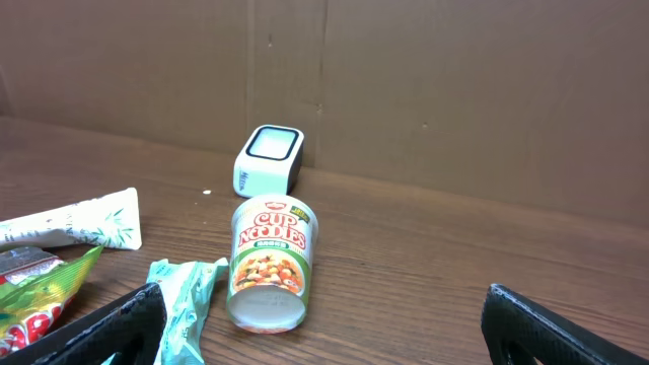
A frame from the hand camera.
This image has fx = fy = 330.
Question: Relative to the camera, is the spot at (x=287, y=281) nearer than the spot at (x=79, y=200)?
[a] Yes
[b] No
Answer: [a]

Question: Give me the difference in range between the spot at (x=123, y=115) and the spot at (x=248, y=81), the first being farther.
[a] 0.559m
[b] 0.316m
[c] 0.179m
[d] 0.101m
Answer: [d]

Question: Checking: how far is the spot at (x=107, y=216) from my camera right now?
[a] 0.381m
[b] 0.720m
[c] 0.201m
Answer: [a]

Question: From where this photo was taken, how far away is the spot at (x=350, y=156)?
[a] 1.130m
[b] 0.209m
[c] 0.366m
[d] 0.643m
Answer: [d]

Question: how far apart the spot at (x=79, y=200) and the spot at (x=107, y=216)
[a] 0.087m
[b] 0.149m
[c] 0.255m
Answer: [b]

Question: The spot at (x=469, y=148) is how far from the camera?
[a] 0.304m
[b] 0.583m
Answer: [b]

